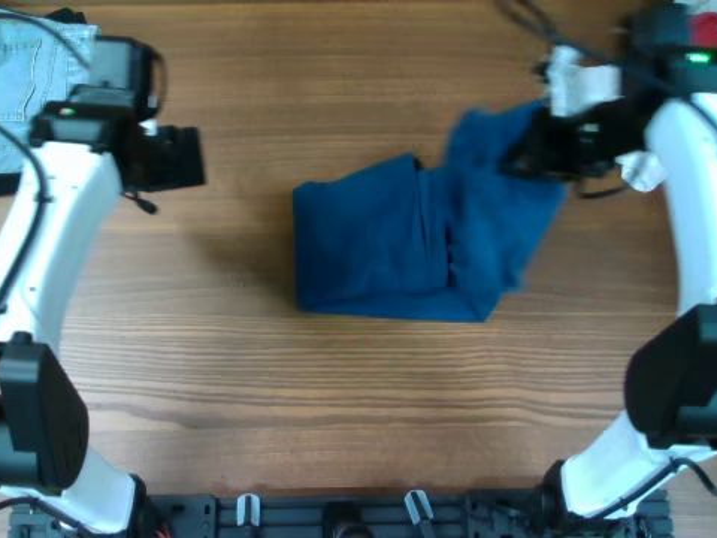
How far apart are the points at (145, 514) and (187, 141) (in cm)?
40.1
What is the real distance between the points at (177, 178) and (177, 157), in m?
0.02
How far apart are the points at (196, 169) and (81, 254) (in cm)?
26.8
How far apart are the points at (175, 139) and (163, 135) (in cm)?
1.4
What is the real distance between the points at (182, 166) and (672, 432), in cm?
52.3
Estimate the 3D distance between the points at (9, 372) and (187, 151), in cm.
39.3
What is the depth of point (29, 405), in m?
0.43
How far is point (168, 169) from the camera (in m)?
0.74
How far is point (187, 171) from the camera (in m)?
0.76
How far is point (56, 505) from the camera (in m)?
0.55
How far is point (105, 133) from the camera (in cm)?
54.2
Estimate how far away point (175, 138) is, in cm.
73.5
